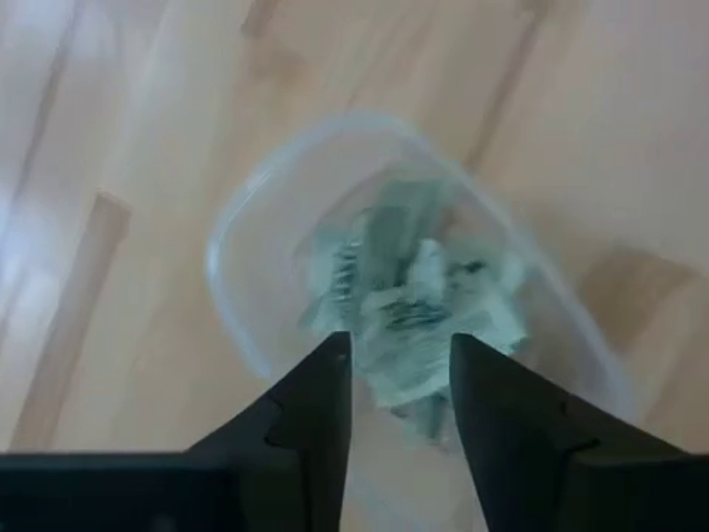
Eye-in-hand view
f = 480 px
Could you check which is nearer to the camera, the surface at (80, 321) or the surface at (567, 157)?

The surface at (567, 157) is closer to the camera.

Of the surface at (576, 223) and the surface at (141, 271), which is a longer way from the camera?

the surface at (141, 271)

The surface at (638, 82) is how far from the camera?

It's roughly 17 cm from the lens.

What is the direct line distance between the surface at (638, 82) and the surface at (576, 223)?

The distance is about 5 cm.

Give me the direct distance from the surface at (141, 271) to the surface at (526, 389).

They're about 21 cm apart.

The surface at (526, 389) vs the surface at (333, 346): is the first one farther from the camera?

No.

